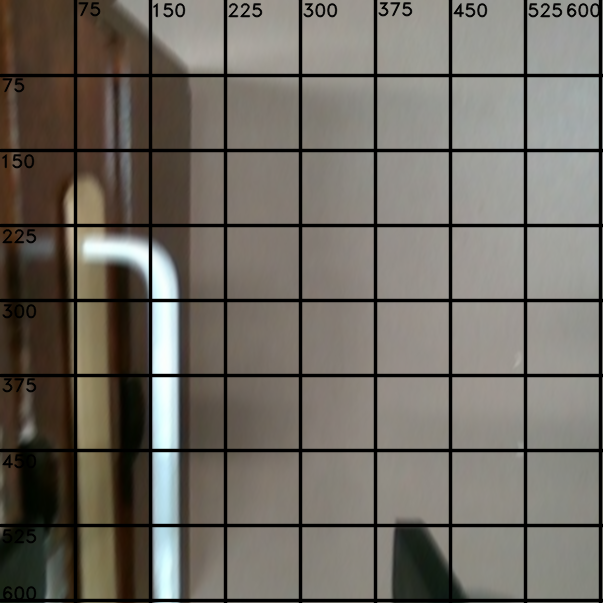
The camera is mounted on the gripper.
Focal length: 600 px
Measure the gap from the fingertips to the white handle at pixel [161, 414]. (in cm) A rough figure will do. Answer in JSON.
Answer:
{"value_cm": 6}
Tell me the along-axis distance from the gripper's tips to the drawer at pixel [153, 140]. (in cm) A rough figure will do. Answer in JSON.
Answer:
{"value_cm": 12}
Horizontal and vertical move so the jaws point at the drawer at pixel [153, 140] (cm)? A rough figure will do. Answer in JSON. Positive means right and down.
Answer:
{"right_cm": -4, "down_cm": -14}
